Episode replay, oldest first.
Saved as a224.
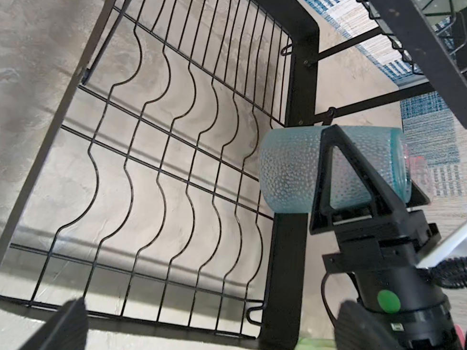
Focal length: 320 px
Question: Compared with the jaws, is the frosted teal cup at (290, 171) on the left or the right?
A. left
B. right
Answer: B

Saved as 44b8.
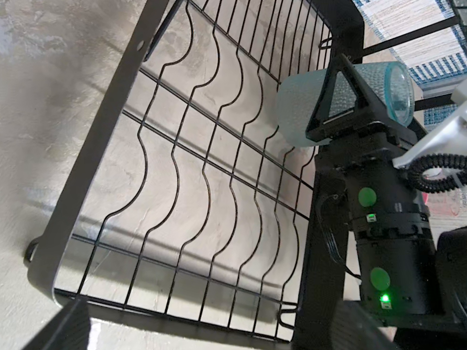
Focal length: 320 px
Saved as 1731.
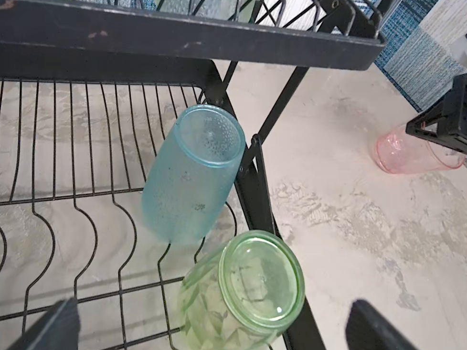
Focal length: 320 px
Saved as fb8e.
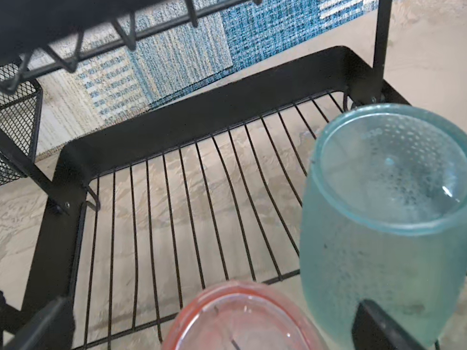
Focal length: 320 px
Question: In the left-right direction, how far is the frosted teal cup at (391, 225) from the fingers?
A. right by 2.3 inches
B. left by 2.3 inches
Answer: A

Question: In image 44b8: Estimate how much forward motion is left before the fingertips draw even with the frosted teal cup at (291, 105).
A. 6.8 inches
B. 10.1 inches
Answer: B

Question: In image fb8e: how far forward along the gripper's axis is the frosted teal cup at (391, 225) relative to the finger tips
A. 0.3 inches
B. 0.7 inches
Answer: B

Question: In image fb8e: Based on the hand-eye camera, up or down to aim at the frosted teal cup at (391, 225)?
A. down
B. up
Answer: B

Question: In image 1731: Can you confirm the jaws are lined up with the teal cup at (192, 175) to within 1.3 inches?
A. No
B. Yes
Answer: A

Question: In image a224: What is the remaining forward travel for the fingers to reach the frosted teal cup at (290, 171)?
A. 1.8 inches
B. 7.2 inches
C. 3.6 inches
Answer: B

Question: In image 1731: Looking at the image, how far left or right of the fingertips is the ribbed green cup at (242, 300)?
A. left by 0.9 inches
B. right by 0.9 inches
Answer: B

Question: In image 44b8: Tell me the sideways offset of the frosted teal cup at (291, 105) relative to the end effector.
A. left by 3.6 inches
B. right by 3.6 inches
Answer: B

